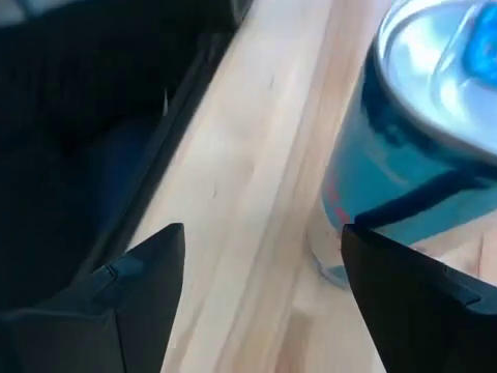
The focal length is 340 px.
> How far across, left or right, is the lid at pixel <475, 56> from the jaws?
right: 4.1 centimeters
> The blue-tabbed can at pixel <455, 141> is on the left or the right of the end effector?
right
